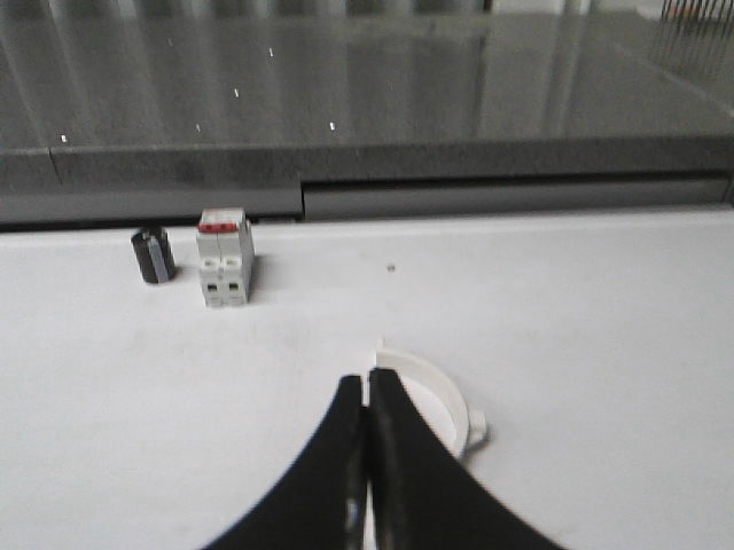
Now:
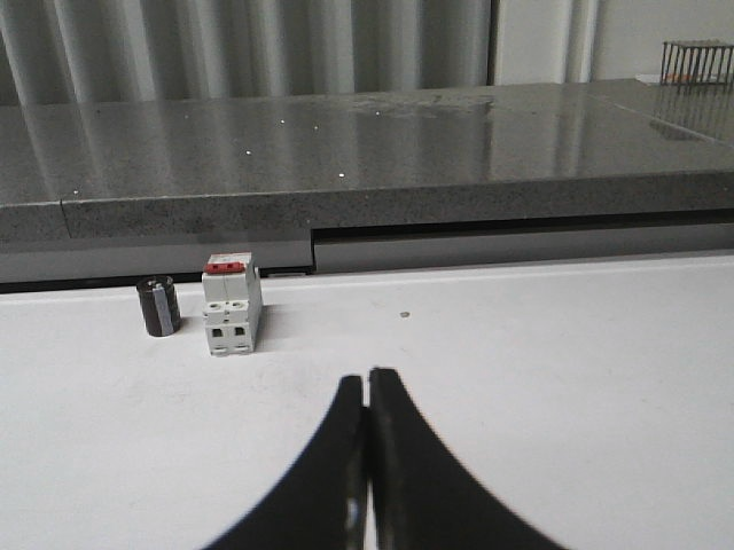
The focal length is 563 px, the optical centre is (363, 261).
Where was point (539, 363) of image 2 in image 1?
[515, 323]
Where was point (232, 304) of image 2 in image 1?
[226, 262]
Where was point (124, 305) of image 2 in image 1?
[118, 250]
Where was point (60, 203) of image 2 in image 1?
[48, 151]
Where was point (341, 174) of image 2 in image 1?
[331, 124]
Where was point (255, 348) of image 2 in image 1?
[248, 300]
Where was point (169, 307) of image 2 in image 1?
[164, 259]
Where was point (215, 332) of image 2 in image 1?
[210, 288]
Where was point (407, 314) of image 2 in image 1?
[393, 267]
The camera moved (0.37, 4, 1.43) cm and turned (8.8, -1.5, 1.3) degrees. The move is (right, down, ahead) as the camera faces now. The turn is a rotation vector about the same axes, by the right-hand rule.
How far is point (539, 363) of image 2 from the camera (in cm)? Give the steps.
In image 1: (515, 323)
Lens distortion: small
Without the rotation = (515, 323) rotated by (-8.8, 1.5, -1.3) degrees = (538, 410)
Shift in y = 410 - 363 = 47 px
Pixels from centre = 410 - 261 = 149 px
Depth = (focal length * move down - pixels from centre * move ahead) / shift = (563 * 4 - 149 * 1.43) / 47 = (2252 - 213.07) / 47 = 2038.93 / 47 = 43.4 cm
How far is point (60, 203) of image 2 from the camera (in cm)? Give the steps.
In image 1: (48, 151)
Lens distortion: small
Without the rotation = (48, 151) rotated by (-8.8, 1.5, -1.3) degrees = (71, 246)
Shift in y = 246 - 203 = 43 px
Pixels from centre = 246 - 261 = -15 px
Depth = (focal length * move down - pixels from centre * move ahead) / shift = (563 * 4 - (-15) * 1.43) / 43 = (2252 - (-21.45)) / 43 = 2273.45 / 43 = 52.9 cm
